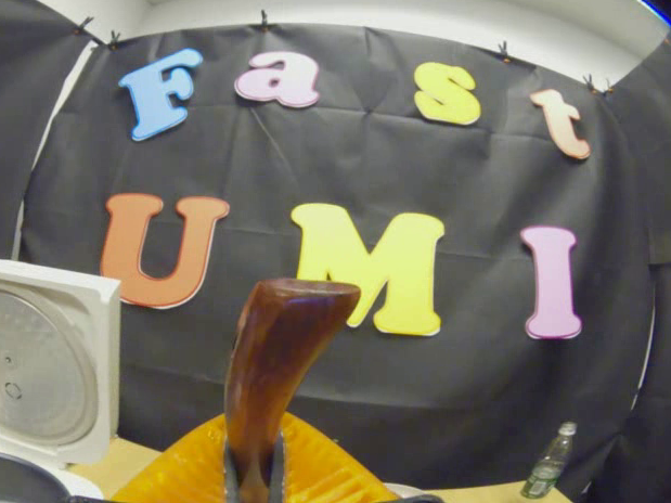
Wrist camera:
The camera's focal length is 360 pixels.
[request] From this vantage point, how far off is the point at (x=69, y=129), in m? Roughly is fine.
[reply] Roughly 0.71m.
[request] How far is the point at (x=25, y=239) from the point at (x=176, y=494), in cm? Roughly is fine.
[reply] Roughly 93cm.
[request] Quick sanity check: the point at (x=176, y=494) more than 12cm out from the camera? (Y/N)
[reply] N.
